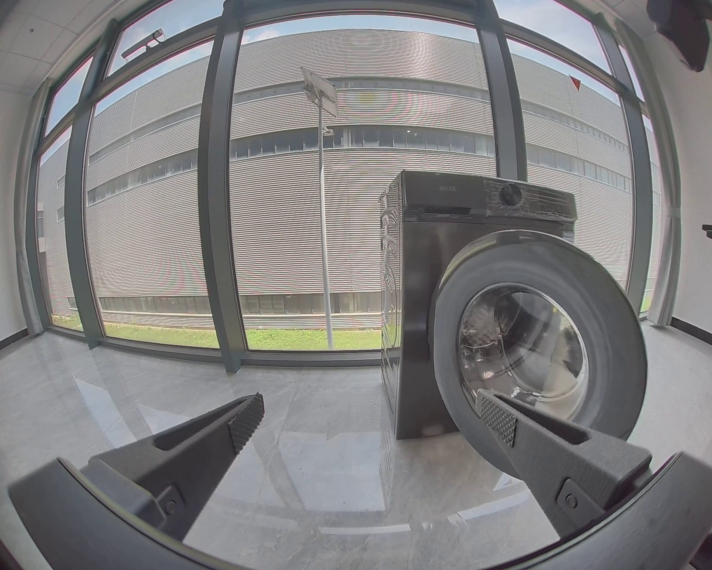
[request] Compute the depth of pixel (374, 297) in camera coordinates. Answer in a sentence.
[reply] Pixel (374, 297) has a depth from the camera of 120.2 cm.
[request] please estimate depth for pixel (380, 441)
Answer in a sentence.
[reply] Along the camera's viewing axis, pixel (380, 441) is 72.6 cm out.
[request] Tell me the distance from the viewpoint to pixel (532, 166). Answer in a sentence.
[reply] The picture puts pixel (532, 166) at a depth of 98.1 cm.
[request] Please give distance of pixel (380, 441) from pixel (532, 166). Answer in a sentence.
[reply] Pixel (380, 441) and pixel (532, 166) sit about 156.1 cm from each other.
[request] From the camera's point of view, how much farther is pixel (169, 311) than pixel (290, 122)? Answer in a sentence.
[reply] The difference in camera distance, pixel (169, 311) minus pixel (290, 122), is 23.9 cm.
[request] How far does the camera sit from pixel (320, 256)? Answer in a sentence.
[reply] Pixel (320, 256) sits 116.2 cm from the camera.
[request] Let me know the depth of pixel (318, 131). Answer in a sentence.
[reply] Along the camera's viewing axis, pixel (318, 131) is 101.3 cm out.
